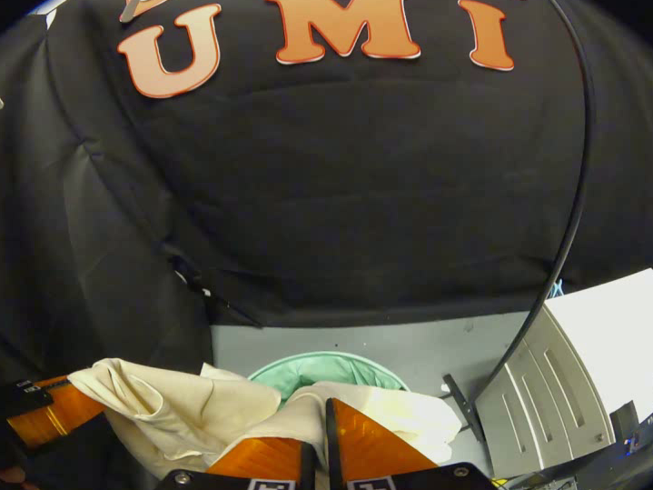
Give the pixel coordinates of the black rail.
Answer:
(578, 190)

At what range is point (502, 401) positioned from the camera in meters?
0.546

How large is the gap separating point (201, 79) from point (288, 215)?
537 mm

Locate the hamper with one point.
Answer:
(311, 367)

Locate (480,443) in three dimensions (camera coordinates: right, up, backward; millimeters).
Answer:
(510, -692, -615)

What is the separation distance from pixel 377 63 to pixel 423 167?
1.161 feet

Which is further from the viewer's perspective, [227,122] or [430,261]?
[430,261]

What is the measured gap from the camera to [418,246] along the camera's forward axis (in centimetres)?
91.0

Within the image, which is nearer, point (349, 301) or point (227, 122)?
point (227, 122)

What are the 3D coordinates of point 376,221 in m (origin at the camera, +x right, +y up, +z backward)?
(0.152, 0.082, -0.871)

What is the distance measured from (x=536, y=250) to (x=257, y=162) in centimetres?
102.5

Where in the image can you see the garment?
[183,405]

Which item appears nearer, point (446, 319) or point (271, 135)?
point (271, 135)

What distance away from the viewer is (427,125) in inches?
27.26

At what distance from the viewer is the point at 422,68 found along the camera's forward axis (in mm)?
601

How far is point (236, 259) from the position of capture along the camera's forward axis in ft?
3.234

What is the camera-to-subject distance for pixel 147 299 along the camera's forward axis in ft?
2.987

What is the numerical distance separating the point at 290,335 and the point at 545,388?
1.003 metres

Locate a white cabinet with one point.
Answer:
(574, 371)

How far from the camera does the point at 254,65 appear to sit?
60.8 cm

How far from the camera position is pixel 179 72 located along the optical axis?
0.580 m
